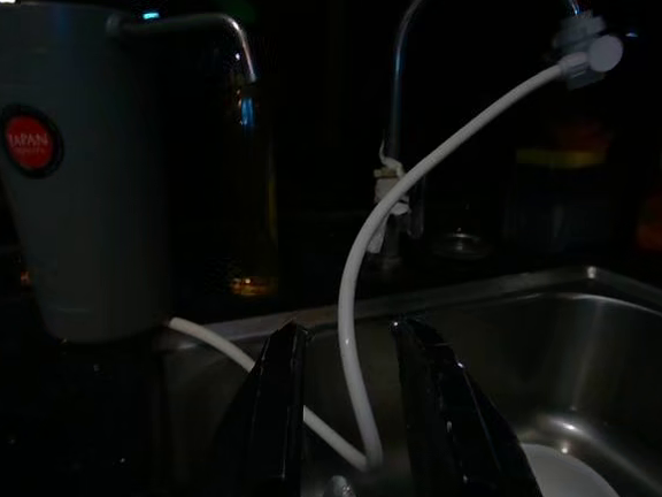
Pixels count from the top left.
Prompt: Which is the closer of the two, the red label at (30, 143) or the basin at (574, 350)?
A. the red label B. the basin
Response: A

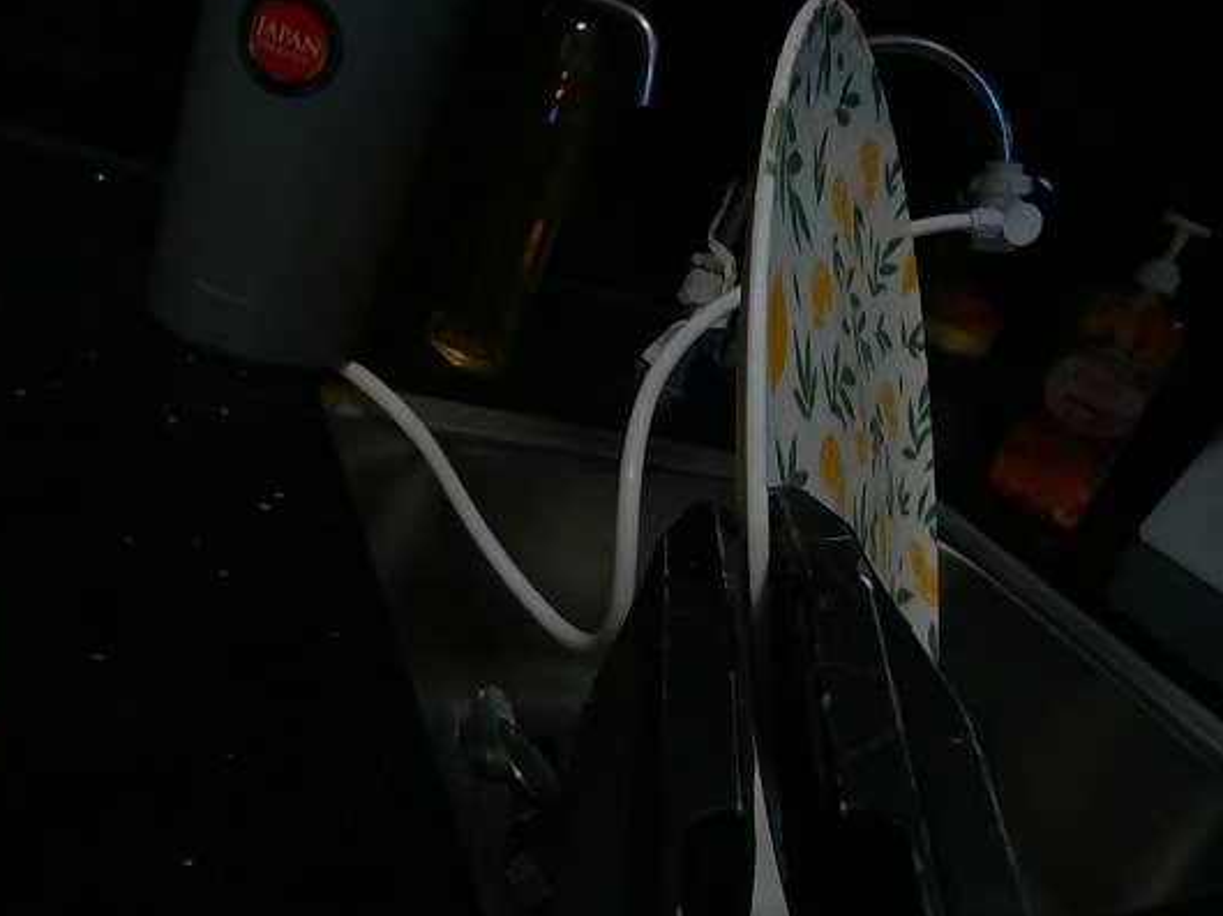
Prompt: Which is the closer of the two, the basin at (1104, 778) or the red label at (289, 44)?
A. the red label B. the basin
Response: A

